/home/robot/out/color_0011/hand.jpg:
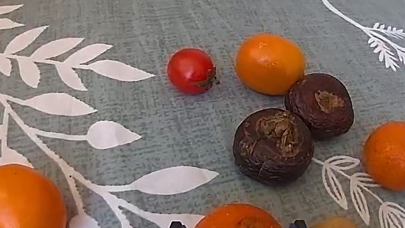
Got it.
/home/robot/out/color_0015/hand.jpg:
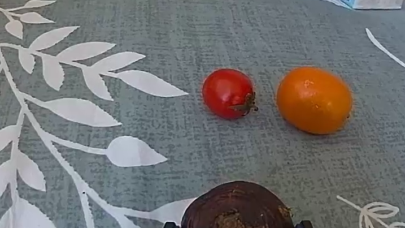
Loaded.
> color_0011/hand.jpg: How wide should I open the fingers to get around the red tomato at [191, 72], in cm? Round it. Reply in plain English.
It's about 3 centimeters across.
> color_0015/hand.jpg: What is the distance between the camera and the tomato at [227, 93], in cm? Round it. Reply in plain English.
18 centimeters, roughly.
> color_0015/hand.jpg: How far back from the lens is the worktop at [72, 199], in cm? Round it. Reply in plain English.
I'd estimate 14 centimeters.
